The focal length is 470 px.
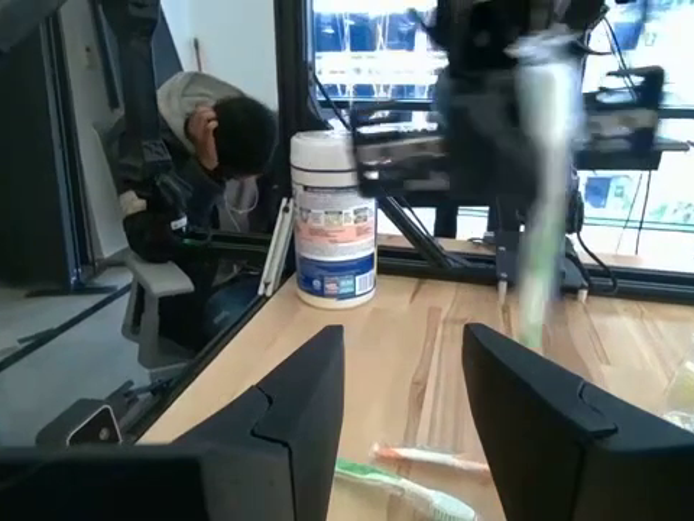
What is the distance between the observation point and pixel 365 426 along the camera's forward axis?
408 mm

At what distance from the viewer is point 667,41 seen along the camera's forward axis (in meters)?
2.98

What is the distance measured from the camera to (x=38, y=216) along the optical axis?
2.49 metres

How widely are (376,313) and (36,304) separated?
94.66 inches

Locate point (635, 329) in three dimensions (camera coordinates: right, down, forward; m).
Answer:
(0.349, 0.083, 0.549)

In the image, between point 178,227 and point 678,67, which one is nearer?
point 178,227

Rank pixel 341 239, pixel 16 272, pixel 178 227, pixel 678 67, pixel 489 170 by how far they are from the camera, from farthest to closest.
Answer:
pixel 678 67 > pixel 16 272 > pixel 178 227 > pixel 341 239 > pixel 489 170

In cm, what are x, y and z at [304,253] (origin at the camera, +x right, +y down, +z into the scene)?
(-5.3, -0.8, 59.2)

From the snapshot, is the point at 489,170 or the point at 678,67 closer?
the point at 489,170

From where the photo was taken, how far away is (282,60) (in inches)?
24.29

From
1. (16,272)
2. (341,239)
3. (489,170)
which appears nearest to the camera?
(489,170)

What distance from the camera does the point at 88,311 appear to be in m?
2.32

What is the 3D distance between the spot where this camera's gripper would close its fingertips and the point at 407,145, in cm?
18.7

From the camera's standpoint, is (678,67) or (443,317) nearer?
(443,317)

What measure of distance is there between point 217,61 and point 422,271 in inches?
123.29

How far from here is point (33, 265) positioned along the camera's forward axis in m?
2.57

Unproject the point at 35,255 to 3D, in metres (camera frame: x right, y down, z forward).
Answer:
(-1.666, -0.028, 2.554)

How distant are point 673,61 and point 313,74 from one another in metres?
3.43

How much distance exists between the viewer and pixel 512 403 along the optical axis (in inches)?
3.06

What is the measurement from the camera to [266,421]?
63mm

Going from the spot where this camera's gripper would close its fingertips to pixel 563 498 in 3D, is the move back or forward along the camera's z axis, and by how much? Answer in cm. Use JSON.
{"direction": "back", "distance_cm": 4.6}

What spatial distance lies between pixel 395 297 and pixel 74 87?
250.0 cm

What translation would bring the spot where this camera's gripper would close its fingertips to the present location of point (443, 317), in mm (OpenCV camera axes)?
(106, 53, 474)

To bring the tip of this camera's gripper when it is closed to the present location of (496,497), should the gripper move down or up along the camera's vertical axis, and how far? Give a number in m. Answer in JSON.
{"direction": "down", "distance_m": 0.154}

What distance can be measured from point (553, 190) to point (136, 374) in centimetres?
193.2

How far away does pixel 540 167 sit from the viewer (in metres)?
0.22

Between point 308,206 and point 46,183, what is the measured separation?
2.41 metres
